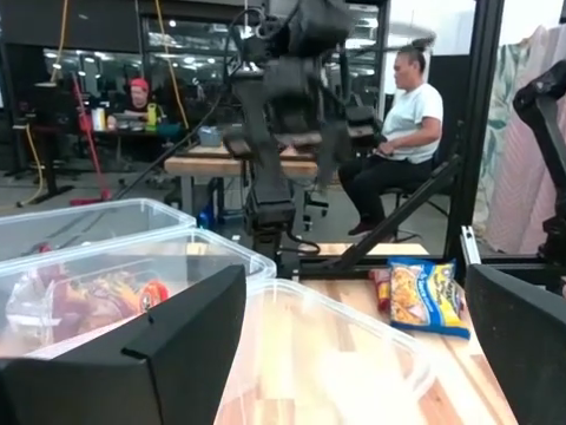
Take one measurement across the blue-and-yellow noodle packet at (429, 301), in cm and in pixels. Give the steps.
True size ≈ 11.6 cm
Endpoints: (429, 262), (429, 331)
Apparent size = 331 - 262 = 69 px
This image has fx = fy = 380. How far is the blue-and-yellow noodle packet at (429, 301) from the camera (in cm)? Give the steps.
Distance from the camera = focal length * true size / apparent size = 380 * 11.6 / 69 = 63.9 cm
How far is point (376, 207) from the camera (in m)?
2.568
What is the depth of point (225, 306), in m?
0.089
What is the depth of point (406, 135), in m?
2.329
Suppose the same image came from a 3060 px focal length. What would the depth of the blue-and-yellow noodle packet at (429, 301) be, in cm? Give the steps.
Distance from the camera = focal length * true size / apparent size = 3060 * 11.6 / 69 = 514.4 cm
